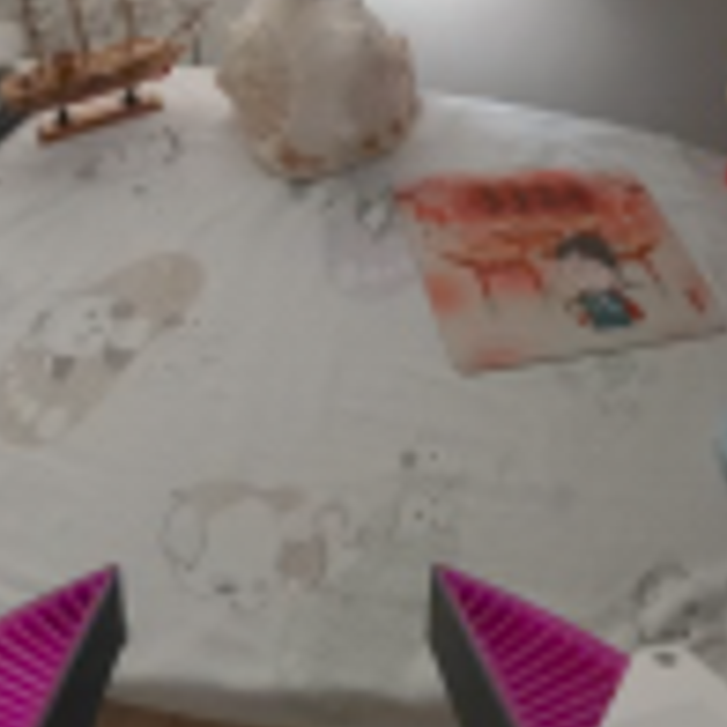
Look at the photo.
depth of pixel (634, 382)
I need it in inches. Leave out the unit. 18.0
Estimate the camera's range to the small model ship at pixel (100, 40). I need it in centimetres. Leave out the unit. 53.8
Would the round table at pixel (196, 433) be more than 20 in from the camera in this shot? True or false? False
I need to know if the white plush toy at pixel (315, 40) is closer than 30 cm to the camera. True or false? False
